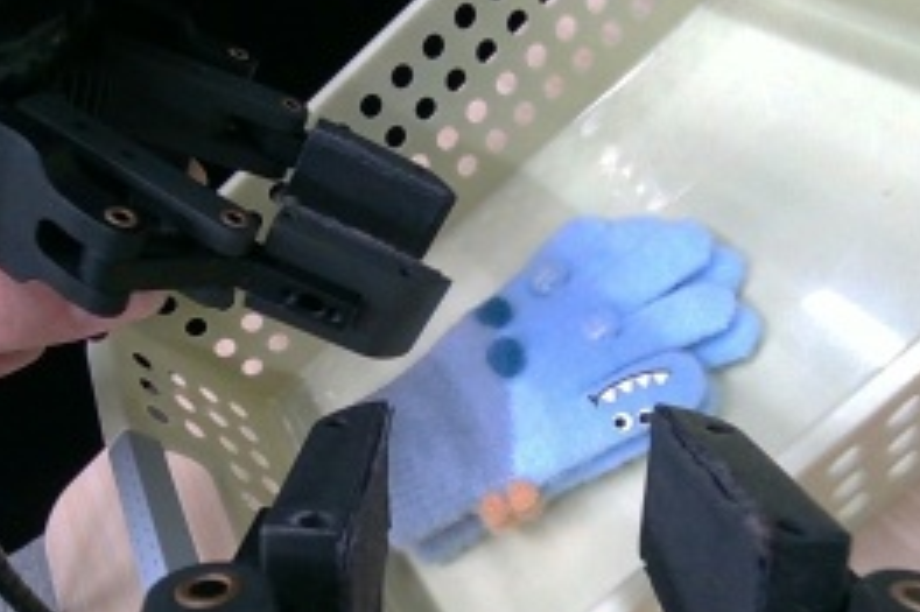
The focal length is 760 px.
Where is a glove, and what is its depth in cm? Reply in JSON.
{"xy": [596, 340], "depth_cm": 23.6}
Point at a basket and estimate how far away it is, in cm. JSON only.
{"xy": [914, 134], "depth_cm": 23.6}
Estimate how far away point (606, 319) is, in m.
0.237
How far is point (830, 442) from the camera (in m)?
0.130
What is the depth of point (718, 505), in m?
0.081
